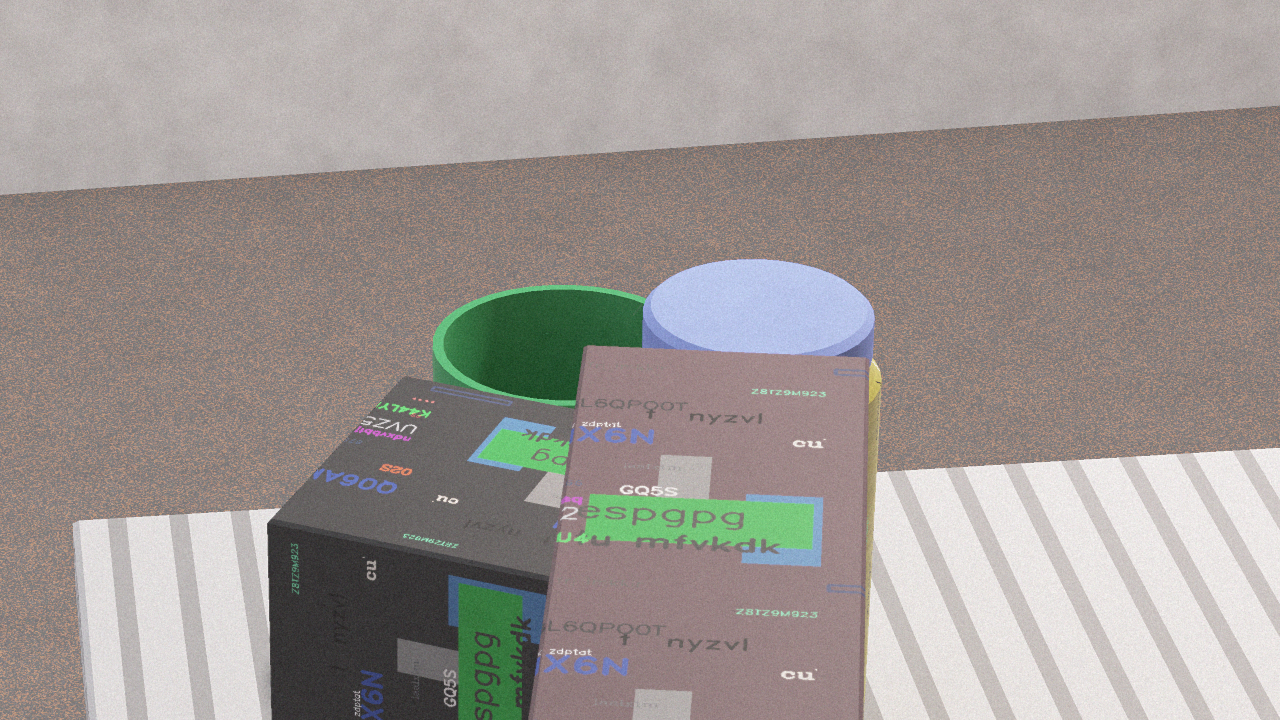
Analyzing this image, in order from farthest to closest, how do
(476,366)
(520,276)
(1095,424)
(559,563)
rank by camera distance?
1. (520,276)
2. (1095,424)
3. (476,366)
4. (559,563)

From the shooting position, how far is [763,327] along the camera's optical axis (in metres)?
1.098

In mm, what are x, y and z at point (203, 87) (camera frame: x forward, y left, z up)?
(3486, 359, 224)

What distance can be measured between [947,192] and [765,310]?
2.440 meters

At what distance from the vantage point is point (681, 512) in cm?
72.9

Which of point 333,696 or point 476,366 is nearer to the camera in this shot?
point 333,696

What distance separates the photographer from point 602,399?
765 mm

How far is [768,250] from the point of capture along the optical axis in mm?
3428

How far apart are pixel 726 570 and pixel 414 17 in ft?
9.223

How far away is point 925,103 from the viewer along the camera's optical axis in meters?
3.634

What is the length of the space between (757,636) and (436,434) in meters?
0.209

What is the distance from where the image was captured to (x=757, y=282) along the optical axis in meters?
1.121

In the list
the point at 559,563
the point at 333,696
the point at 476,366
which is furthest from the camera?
the point at 476,366

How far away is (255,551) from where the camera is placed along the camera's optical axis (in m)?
1.284

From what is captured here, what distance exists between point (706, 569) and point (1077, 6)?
2952mm

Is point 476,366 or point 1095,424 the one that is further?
point 1095,424

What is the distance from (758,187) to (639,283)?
21.0 centimetres

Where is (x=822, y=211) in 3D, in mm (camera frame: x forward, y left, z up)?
(3496, -151, 123)

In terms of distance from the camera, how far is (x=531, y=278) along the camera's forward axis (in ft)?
11.067

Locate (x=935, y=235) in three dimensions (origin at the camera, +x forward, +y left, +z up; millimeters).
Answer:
(3459, -241, 102)

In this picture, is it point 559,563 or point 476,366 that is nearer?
point 559,563

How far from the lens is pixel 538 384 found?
125.1 centimetres
